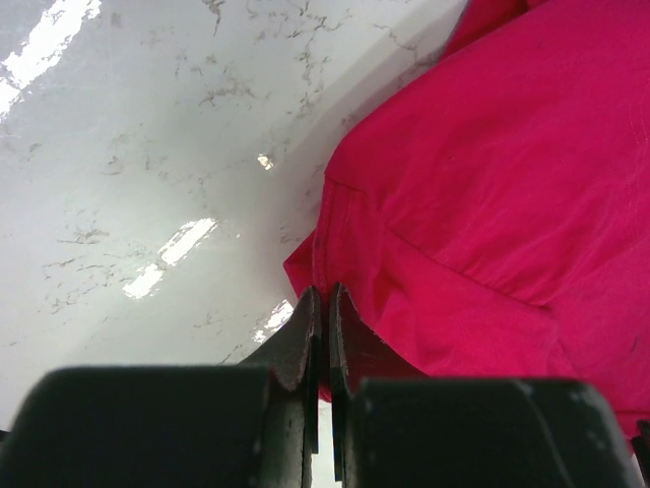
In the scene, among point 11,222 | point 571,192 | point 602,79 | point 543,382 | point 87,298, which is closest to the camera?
point 543,382

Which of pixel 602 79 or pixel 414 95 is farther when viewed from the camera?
pixel 602 79

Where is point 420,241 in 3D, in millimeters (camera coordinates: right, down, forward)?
(47, -2, 206)

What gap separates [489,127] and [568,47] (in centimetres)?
4.9

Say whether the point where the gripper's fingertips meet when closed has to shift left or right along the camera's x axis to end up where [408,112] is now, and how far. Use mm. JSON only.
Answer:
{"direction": "right", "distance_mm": 35}

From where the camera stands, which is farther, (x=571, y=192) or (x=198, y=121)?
(x=571, y=192)

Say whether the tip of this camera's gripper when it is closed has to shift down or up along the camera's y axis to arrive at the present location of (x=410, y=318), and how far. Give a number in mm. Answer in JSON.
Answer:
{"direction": "down", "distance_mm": 22}

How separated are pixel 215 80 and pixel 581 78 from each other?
0.172 metres

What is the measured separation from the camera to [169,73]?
13.3 centimetres

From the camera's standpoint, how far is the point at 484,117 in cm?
18.4

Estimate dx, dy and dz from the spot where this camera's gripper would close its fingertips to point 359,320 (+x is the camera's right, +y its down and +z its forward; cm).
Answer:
(0.9, 0.1, -4.3)

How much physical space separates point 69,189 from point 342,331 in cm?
11.2

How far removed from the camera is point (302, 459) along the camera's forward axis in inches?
2.66

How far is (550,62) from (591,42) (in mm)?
22

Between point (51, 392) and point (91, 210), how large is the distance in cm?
13.2

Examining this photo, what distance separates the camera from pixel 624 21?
18.1 centimetres

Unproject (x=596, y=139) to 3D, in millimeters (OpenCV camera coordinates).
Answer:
(145, -58, 215)

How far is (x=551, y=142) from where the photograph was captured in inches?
8.13

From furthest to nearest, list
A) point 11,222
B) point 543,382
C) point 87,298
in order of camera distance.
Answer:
point 87,298 > point 11,222 > point 543,382

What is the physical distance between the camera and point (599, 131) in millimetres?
213

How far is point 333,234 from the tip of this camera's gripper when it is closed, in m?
0.031

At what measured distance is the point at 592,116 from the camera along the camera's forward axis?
0.676 feet

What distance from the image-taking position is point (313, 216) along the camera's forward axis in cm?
18.1

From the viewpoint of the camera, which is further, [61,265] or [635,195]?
[635,195]

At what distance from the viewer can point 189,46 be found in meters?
0.131

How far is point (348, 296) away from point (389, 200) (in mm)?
70

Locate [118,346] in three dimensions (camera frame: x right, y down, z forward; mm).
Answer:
(-95, 45, 177)
